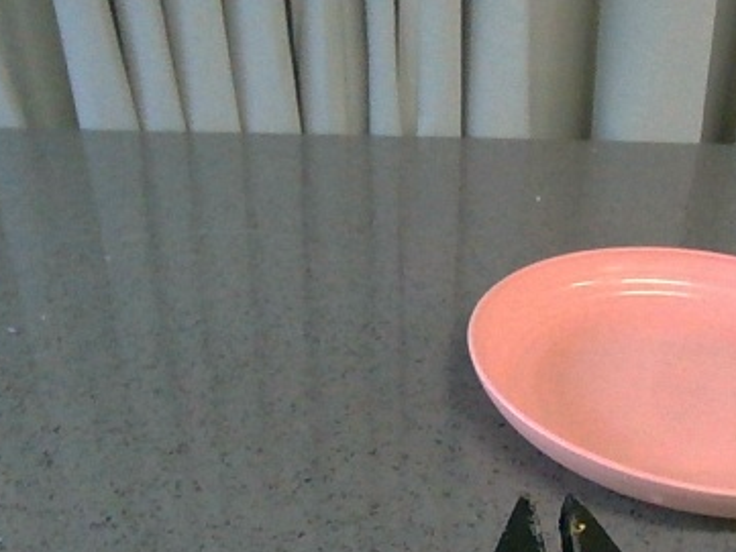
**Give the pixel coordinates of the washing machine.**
I can't answer that: there isn't a washing machine in the photo.

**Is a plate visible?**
Yes

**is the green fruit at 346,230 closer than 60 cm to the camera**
The camera can't see the green fruit from here.

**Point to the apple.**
I don't see an apple.

